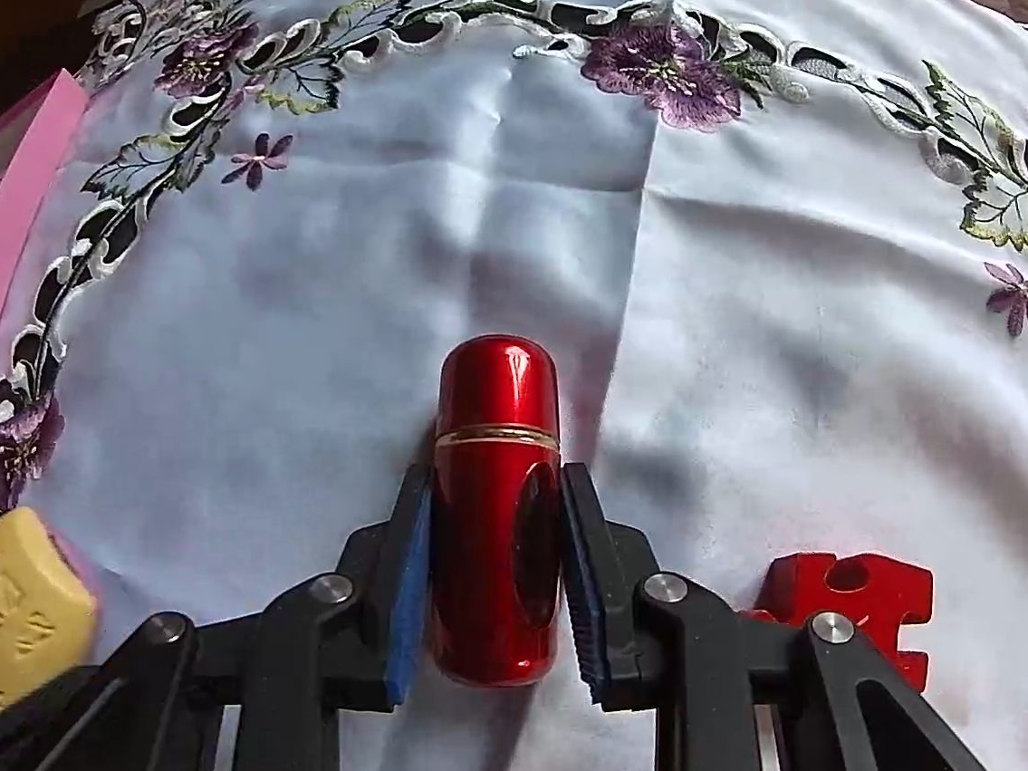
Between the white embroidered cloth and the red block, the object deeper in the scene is the white embroidered cloth.
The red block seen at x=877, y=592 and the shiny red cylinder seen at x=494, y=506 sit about 8 cm from each other.
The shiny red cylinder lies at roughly 10 cm from the camera.
